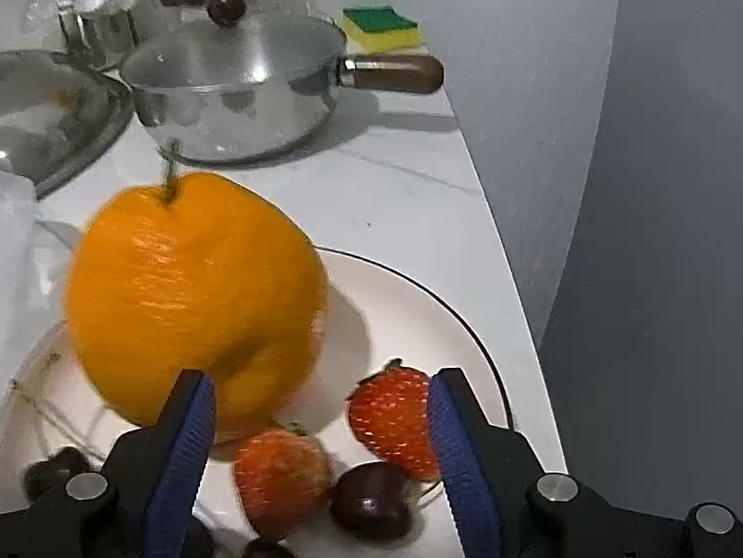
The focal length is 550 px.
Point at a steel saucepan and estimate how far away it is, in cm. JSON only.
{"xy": [240, 92], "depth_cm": 32.8}
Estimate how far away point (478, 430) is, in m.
0.09
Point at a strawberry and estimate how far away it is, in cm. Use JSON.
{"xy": [280, 469], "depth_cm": 15.2}
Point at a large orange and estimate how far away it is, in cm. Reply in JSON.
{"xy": [205, 278], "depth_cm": 15.5}
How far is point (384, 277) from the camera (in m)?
0.23
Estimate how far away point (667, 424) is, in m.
0.35
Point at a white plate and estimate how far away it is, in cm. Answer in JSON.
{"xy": [384, 315], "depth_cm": 22.9}
